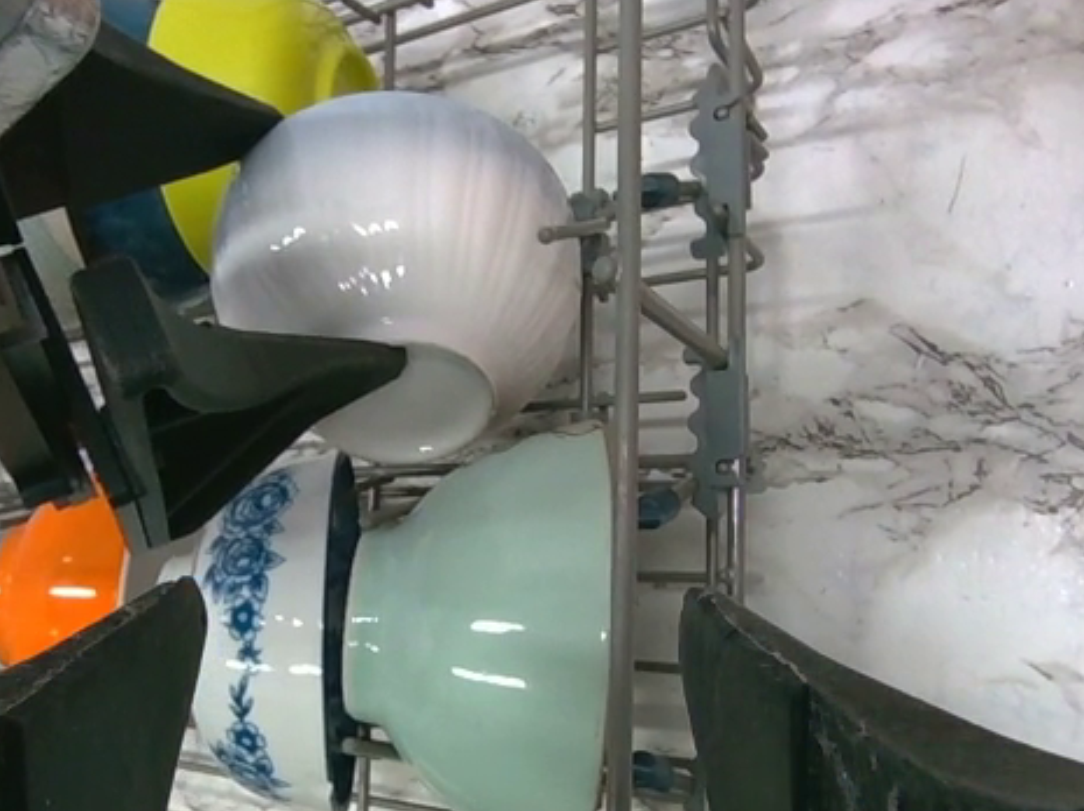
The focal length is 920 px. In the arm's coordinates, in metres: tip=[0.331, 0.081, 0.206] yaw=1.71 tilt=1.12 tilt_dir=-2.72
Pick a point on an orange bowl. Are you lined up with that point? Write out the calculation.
Orange bowl: at (61, 562)
Where the gripper would land if it went straight down: (588, 618)
Gap right in the picture ≈ -0.195 m
Gap up in the picture ≈ 0.023 m
Picture right, in the arm's axes = (cos(yaw), sin(yaw)) = (cos(1.71), sin(1.71)) = (-0.139, 0.990)
Picture up, in the arm's axes = (-sin(yaw), cos(yaw)) = (-0.990, -0.139)
Move = gap right × picture right + gap up × picture up = -0.195 × (-0.139, 0.990) + 0.023 × (-0.990, -0.139) = (0.004, -0.196) m
New position = tip + move = (0.331, 0.081) + (0.004, -0.196) = (0.335, -0.115) m
Length of the move = √(0.004² + (-0.196)²) = 0.196 m
Lined up (within 0.02 m)? 0.196 ≥ 0.02, so no
